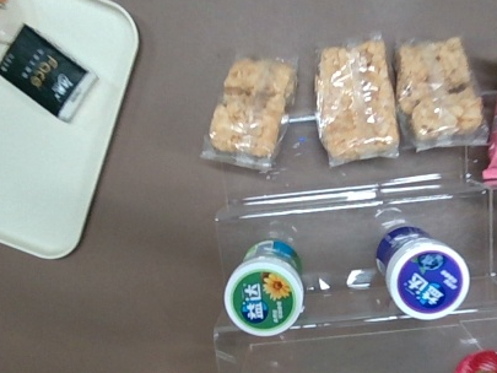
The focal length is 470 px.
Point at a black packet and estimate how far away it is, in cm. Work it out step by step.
Pixel: (49, 76)
Edges: (30, 96), (62, 52)
Apparent size = √((62 - 30)² + (96 - 52)²) = 54 px
Actual size ≈ 5.1 cm
Distance = focal length · actual size / apparent size = 470 · 5.1 / 54 = 44.4 cm
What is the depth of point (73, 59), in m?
0.445
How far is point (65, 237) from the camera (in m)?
0.493
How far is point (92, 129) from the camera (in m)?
0.475
